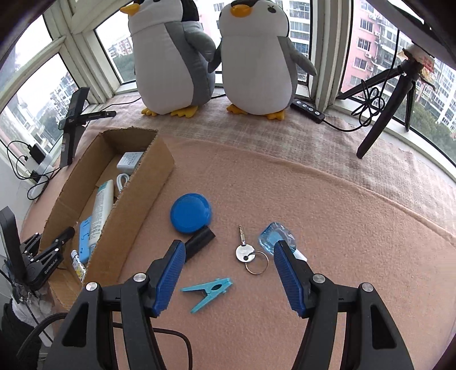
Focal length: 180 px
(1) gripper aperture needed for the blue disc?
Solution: 49 millimetres
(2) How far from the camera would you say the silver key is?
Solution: 182 millimetres
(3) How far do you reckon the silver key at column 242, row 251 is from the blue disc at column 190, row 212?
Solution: 73 millimetres
